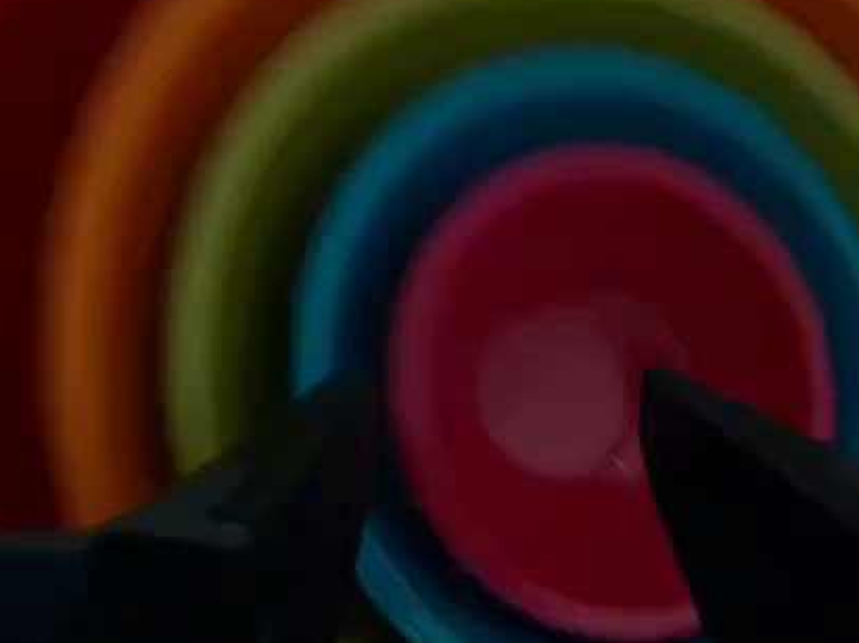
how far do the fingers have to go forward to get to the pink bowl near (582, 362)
7.9 centimetres in the pointing direction.
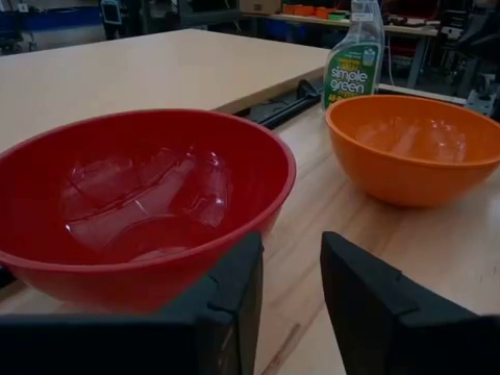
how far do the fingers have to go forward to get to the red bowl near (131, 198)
24.8 centimetres in the pointing direction.
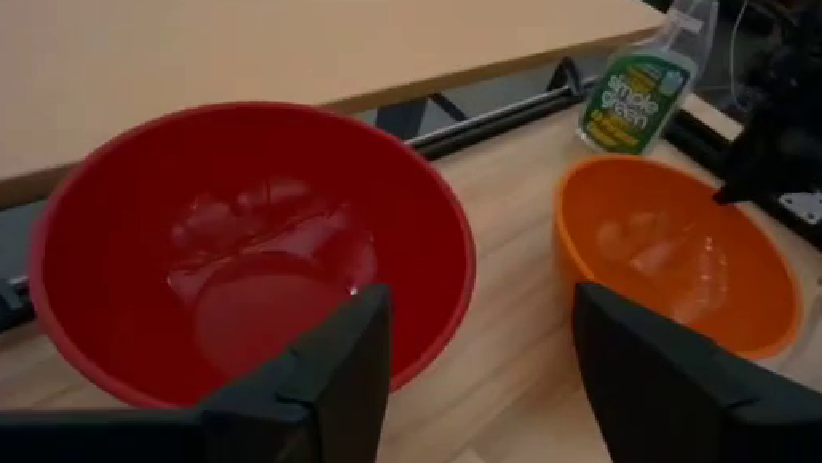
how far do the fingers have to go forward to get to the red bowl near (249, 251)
28.8 centimetres in the pointing direction.
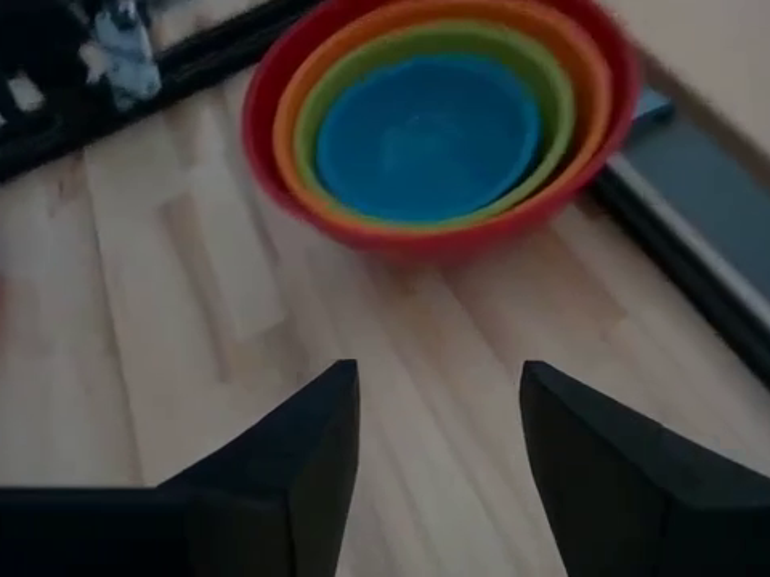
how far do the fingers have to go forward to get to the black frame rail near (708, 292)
21.4 centimetres in the pointing direction.
